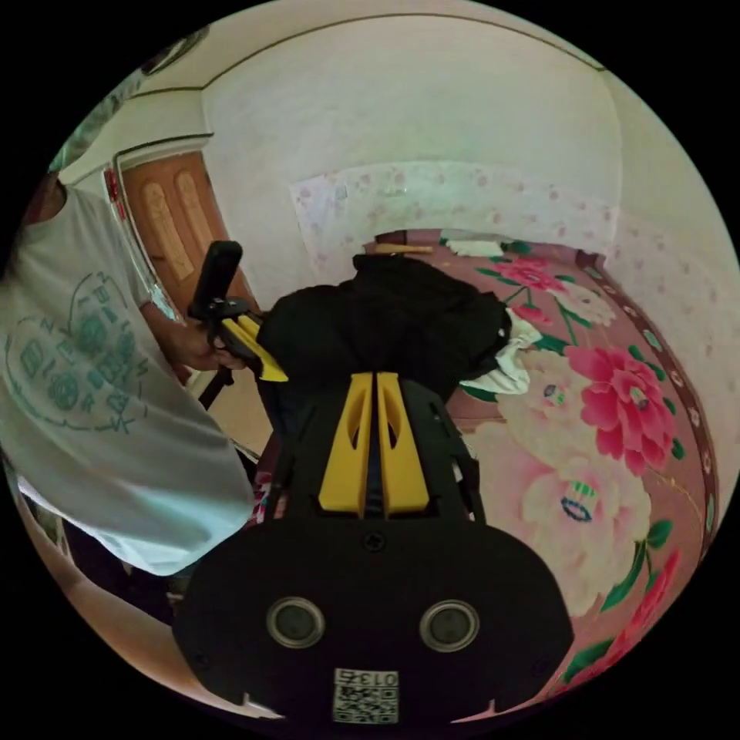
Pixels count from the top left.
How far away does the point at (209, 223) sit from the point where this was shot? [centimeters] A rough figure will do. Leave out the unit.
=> 151
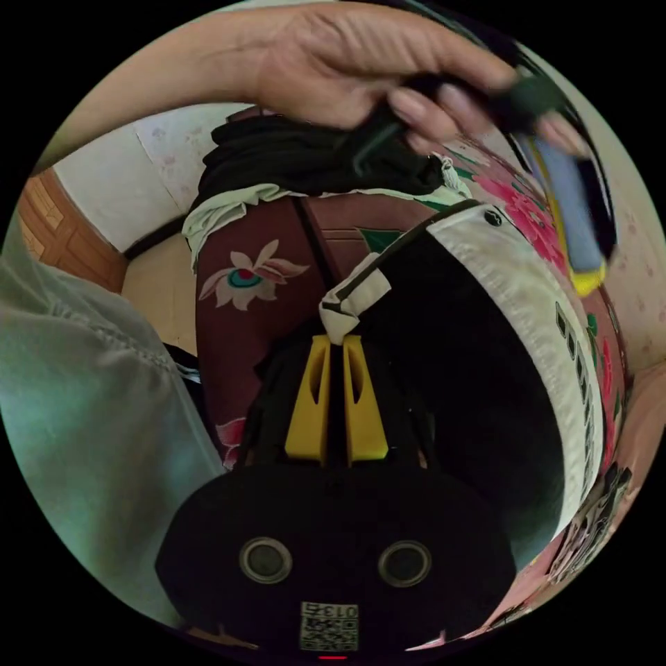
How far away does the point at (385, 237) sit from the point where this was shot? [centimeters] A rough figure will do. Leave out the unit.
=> 31
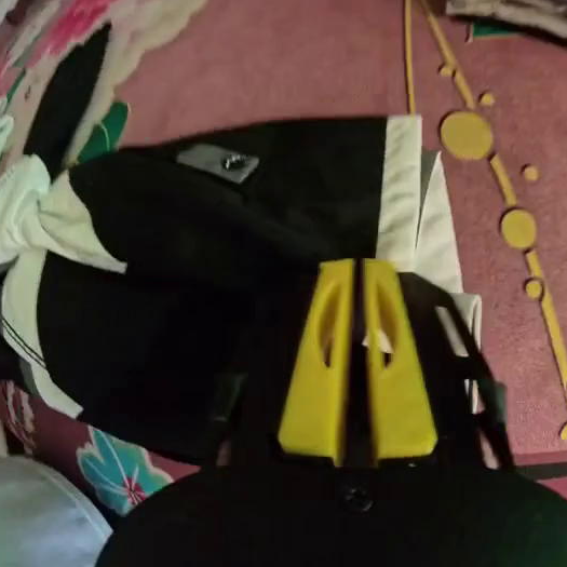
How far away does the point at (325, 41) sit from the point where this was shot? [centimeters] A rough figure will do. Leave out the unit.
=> 29
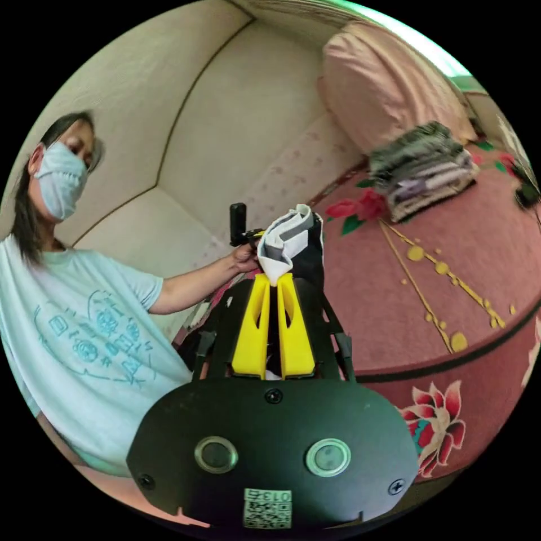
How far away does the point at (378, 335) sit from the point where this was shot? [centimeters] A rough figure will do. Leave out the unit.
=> 29
